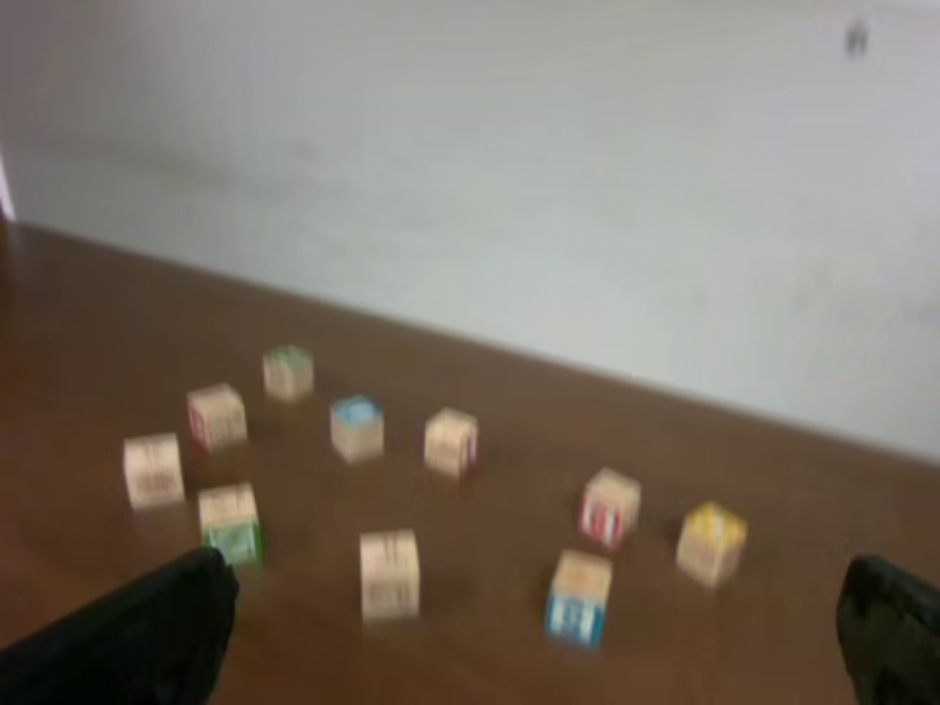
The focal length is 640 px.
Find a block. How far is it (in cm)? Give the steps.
Pixel: (388, 549)
Edges: (388, 533), (392, 617)
Apparent span = sqrt((392 - 388)^2 + (617 - 533)^2) = 84 px
Real span: about 4.5 cm
Distance from the camera = focal length * real span / apparent span = 640 * 4.5 / 84 = 34.3 cm
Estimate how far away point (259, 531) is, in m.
0.40
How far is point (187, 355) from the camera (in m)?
0.60
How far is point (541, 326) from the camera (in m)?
0.68
